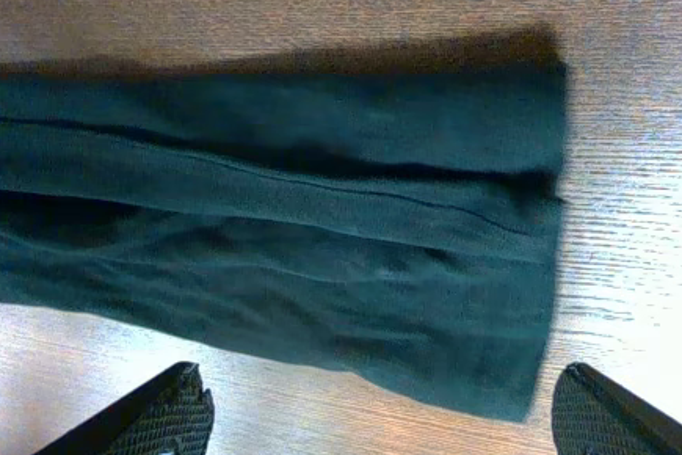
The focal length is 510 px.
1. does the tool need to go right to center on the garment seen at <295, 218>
No
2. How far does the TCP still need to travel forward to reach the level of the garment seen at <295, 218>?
Around 0.099 metres to go.
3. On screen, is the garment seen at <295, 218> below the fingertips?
No.
